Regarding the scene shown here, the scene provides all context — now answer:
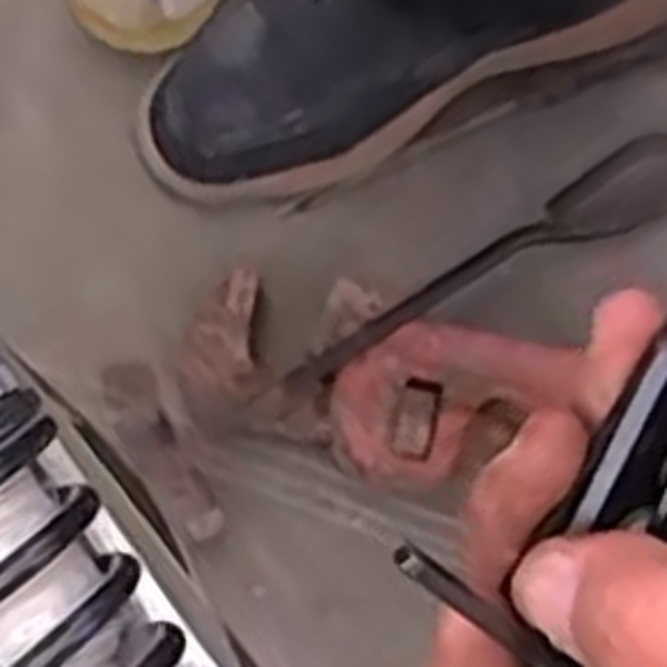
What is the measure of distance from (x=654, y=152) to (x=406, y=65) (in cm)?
12.3

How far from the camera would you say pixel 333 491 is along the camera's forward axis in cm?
71.6

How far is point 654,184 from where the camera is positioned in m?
0.745

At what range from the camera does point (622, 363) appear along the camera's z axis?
285 millimetres

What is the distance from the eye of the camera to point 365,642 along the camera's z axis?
0.723 meters

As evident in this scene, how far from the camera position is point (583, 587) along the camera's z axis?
0.255 m

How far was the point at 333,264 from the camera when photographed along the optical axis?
2.441 ft

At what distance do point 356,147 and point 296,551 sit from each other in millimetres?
189

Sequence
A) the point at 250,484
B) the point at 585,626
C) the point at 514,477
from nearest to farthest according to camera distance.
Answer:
the point at 585,626
the point at 514,477
the point at 250,484

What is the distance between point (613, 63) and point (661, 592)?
0.549m

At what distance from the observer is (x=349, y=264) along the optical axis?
74.9cm

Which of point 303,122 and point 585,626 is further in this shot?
point 303,122

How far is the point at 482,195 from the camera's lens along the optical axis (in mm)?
756

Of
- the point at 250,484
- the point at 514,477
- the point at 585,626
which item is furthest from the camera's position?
the point at 250,484

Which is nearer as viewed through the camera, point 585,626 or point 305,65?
point 585,626

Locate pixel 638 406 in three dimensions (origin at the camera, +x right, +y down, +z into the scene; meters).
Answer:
(0.053, 0.013, 0.277)

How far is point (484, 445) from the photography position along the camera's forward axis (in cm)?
71.9

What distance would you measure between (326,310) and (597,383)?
43.9 centimetres

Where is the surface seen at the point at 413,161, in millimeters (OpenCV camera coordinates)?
(38, -81, 754)

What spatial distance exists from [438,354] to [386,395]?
3.3 centimetres

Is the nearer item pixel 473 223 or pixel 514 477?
pixel 514 477

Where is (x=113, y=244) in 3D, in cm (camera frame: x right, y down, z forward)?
(-10.0, -4.1, 72.9)

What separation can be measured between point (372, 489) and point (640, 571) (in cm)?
46.7
